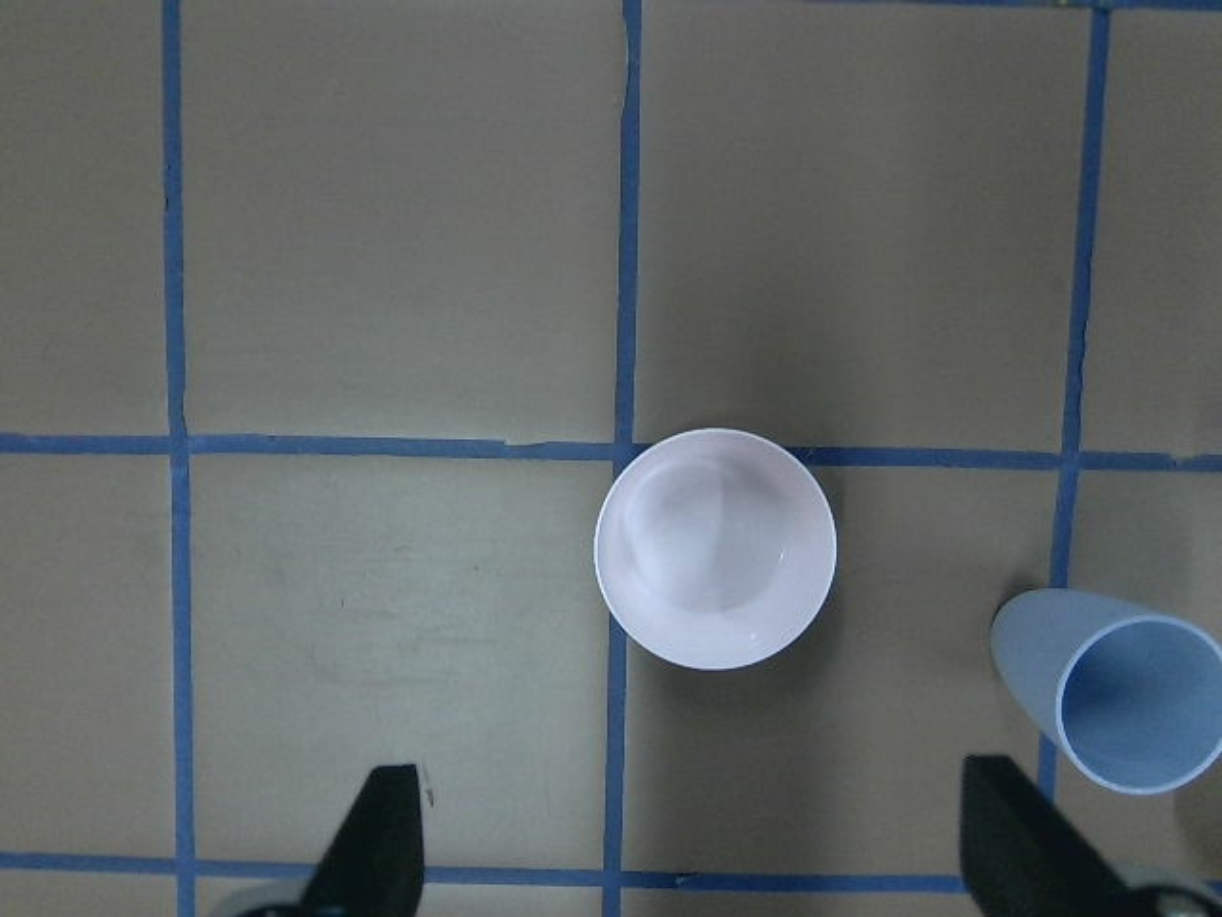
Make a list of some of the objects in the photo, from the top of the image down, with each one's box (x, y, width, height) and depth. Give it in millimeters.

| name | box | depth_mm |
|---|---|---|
| white bowl | [594, 428, 242, 243] | 481 |
| light blue cup | [991, 588, 231, 207] | 438 |

